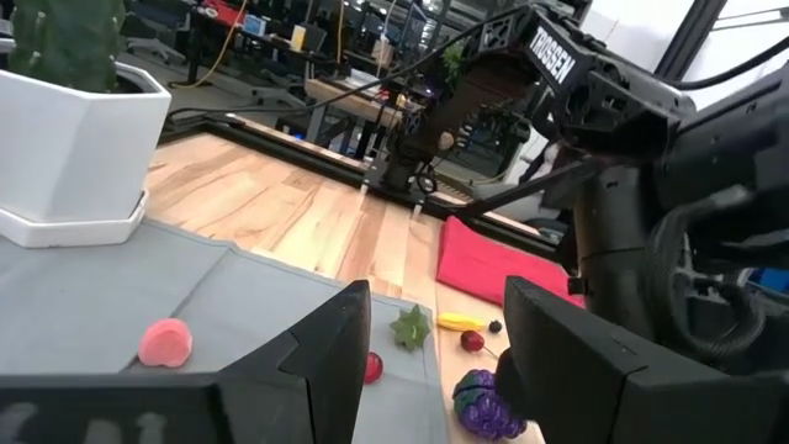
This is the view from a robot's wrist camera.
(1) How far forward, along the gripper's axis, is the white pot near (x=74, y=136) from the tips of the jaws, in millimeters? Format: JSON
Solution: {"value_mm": 200}
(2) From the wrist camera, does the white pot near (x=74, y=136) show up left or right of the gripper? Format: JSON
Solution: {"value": "left"}
